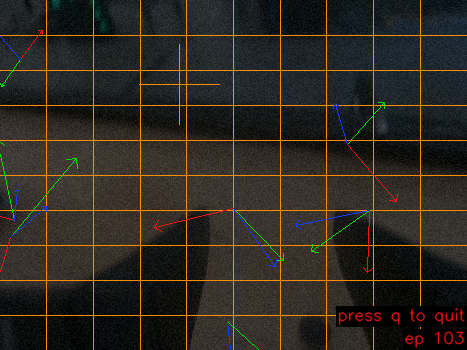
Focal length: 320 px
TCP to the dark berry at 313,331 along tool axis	2.4 cm
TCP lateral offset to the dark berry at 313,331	2.3 cm to the right
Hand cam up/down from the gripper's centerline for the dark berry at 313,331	Down
